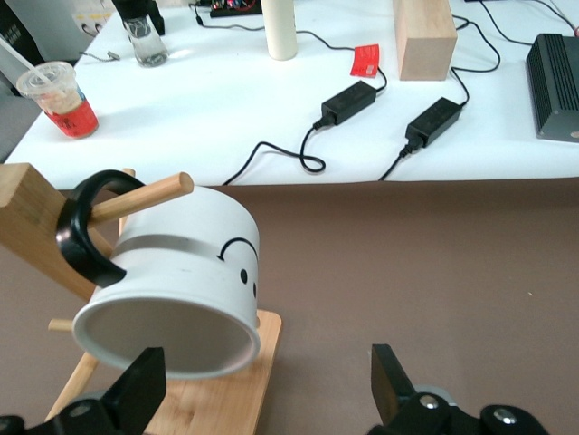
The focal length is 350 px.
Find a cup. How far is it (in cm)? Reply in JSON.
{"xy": [175, 290], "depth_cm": 15.8}
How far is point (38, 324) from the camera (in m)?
0.473
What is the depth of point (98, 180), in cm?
17.5
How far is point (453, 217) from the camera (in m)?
0.518
